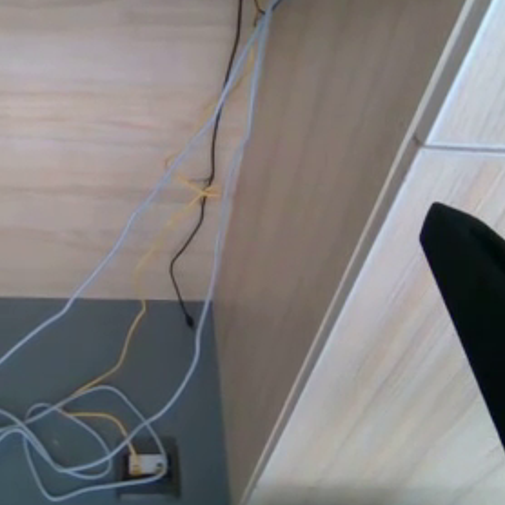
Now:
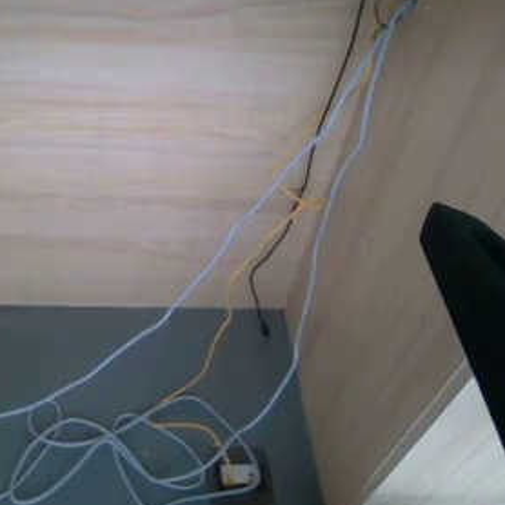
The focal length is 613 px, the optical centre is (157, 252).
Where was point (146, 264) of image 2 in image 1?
[66, 254]
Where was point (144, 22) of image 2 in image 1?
[29, 10]
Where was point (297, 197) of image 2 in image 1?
[200, 186]
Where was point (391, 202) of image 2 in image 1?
[273, 190]
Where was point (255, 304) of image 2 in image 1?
[176, 295]
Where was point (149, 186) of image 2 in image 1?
[58, 175]
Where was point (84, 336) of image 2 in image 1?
[7, 326]
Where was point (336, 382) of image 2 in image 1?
[239, 373]
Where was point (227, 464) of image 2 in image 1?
[134, 453]
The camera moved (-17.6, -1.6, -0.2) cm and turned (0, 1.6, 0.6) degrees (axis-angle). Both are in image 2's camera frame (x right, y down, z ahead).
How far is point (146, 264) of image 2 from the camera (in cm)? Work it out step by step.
In image 1: (66, 254)
Lens distortion: small
With the camera's turn undone = (66, 254) rotated by (0, -1.6, -0.6) degrees = (48, 255)
Parallax in x = 48 - 146 = -98 px
Pixels from centre = 48 - 157 = -109 px
Depth = (focal length · move right - pixels from centre · move ahead) / parallax = (613 · (-17.6) - (-109) · (-0.2)) / (-98) = (-10788.8 - 21.8) / (-98) = -10810.6 / (-98) = 110.3 cm
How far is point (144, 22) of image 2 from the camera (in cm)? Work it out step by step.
In image 1: (29, 10)
Lens distortion: small
With the camera's turn undone = (29, 10) rotated by (0, -1.6, -0.6) degrees = (8, 10)
Parallax in x = 8 - 144 = -136 px
Pixels from centre = 8 - 157 = -149 px
Depth = (focal length · move right - pixels from centre · move ahead) / parallax = (613 · (-17.6) - (-149) · (-0.2)) / (-136) = (-10788.8 - 29.8) / (-136) = -10818.6 / (-136) = 79.5 cm
